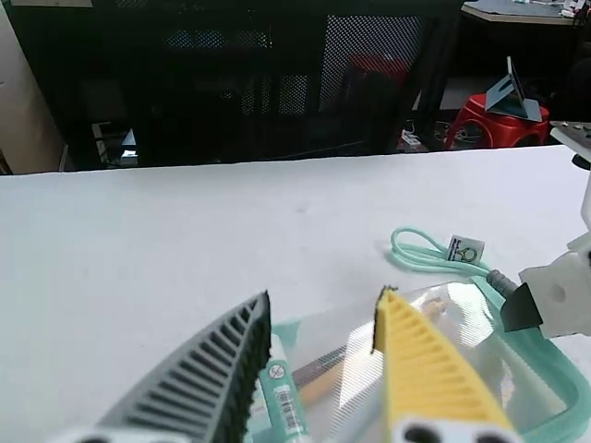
Can you tell me whether the surface at x=143, y=411 or the surface at x=542, y=53 is closer to the camera?
surface at x=143, y=411

Could you estimate how far the surface at x=71, y=162 is from the camera, in m? Number only.
1.358

Which is nearer to the camera, would you say: the surface at x=421, y=78 or the surface at x=303, y=346?
surface at x=303, y=346

Find which of the surface at x=361, y=259 and the surface at x=326, y=364 lies farther from the camera.
surface at x=361, y=259

Quick check: how far is the surface at x=303, y=346 from the surface at x=421, y=78, in m? Number only.
0.485

Please compute the straight-line distance between the surface at x=361, y=259 and the surface at x=326, y=364. Measure in m. Number only.
0.113

